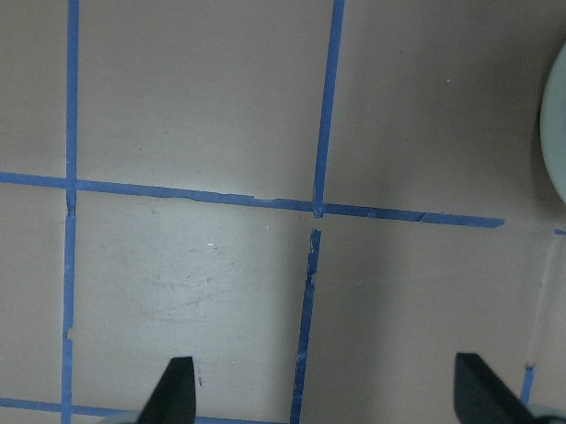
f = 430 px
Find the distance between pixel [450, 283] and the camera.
About 42.3 cm

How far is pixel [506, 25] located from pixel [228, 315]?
About 37.8 cm

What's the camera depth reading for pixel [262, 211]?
About 41.2 cm

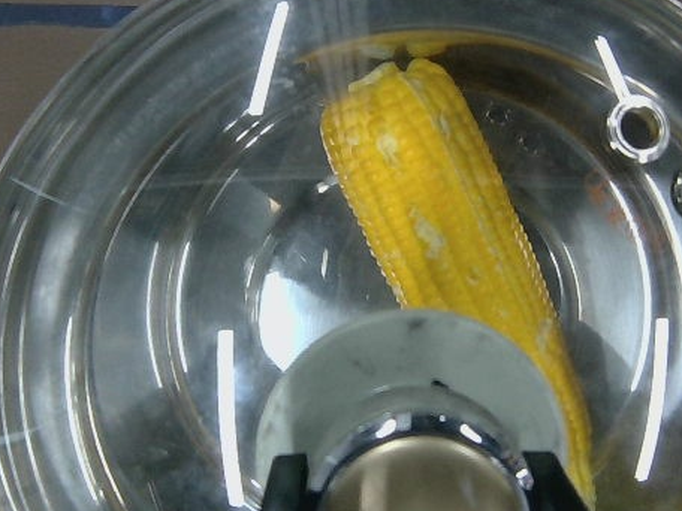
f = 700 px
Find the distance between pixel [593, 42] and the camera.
About 18.4 cm

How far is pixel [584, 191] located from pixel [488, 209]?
About 5.9 cm

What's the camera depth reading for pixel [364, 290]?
About 28.9 cm

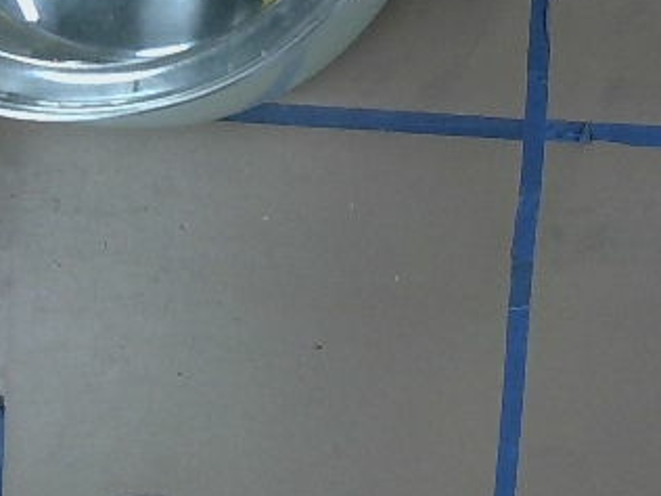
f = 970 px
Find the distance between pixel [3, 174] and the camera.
About 45.6 cm

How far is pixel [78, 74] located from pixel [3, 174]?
About 15.2 cm

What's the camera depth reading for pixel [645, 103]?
About 43.4 cm

